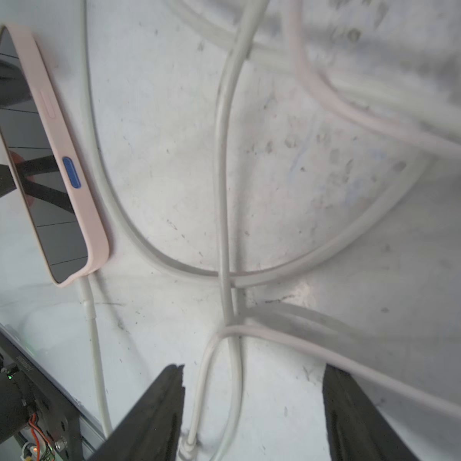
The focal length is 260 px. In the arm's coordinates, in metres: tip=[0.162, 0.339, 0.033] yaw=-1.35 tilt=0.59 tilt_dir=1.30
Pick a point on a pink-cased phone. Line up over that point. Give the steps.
Pink-cased phone: pixel (24, 43)
Going straight down, the gripper lands at: (278, 348)
Offset right in the image ≈ -0.166 m
Offset up in the image ≈ 0.140 m
Image right, in the arm's axes = (cos(yaw), sin(yaw)) = (cos(-1.35), sin(-1.35)) = (0.219, -0.976)
Image up, in the arm's axes = (-sin(yaw), cos(yaw)) = (0.976, 0.219)
Move = offset right × image right + offset up × image up = -0.166 × (0.219, -0.976) + 0.140 × (0.976, 0.219) = (0.100, 0.193) m
Target = tip + move = (0.162, 0.339) + (0.100, 0.193) = (0.262, 0.532) m
Distance to move = √(0.100² + 0.193²) = 0.217 m
Lined up to begin with (within 0.02 m)? 0.217 ≥ 0.02, so no
